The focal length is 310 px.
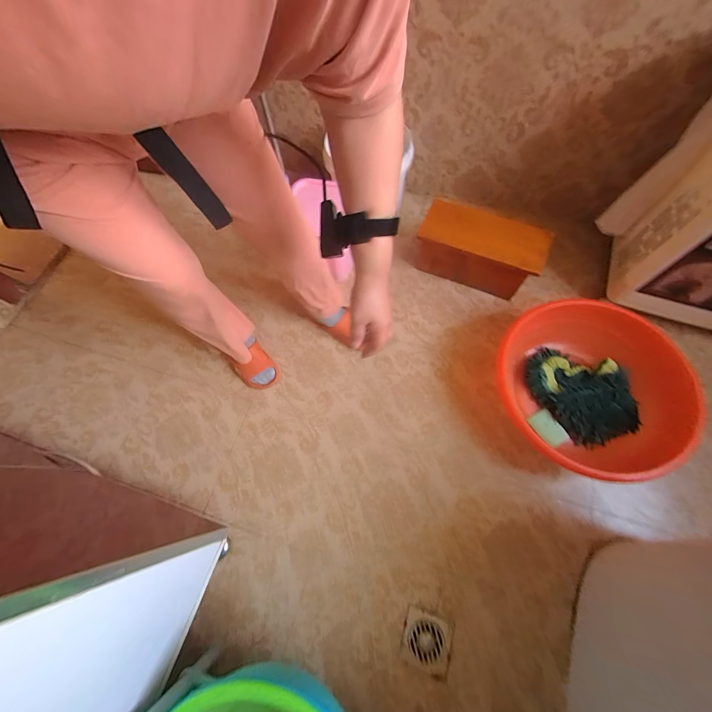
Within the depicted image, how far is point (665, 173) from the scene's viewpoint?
78.2 cm

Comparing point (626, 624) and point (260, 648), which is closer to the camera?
point (260, 648)

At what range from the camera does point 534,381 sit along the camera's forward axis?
0.837 m

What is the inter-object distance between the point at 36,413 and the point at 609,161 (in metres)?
1.810

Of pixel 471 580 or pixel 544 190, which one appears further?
pixel 544 190

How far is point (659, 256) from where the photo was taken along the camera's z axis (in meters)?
0.743

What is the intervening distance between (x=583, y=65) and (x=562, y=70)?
1.69 inches

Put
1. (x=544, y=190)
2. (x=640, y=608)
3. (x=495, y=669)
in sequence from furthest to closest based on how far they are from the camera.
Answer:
(x=544, y=190) → (x=640, y=608) → (x=495, y=669)

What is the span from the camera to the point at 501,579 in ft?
2.312

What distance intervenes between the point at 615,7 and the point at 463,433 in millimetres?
990

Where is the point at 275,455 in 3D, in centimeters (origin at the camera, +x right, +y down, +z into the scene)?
(-21.9, 27.1, 83.2)

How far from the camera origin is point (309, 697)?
0.463 metres

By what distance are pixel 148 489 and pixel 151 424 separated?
0.571ft

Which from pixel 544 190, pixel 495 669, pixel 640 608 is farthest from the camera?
pixel 544 190

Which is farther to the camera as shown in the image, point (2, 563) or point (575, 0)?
point (2, 563)

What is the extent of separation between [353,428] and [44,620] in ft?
2.061

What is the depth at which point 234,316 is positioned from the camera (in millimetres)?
793

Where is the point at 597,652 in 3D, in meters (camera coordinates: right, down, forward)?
(0.646, 0.793, 0.819)

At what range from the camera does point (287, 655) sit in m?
0.672

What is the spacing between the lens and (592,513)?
2.519 feet

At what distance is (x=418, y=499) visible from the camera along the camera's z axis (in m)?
0.773

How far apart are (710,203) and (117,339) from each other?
5.244 ft

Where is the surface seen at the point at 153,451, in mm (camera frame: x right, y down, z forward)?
(-561, 264, 850)
